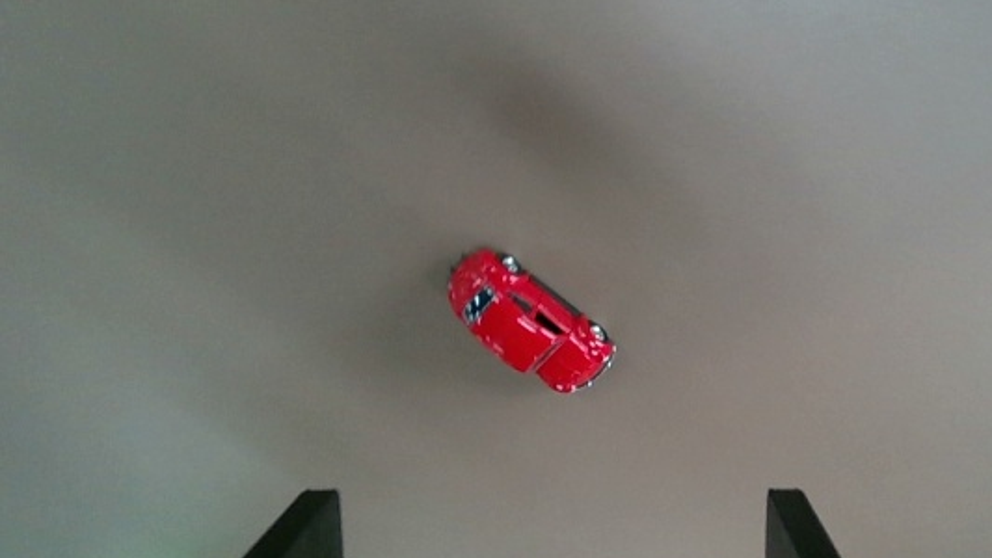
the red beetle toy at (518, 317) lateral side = Left.
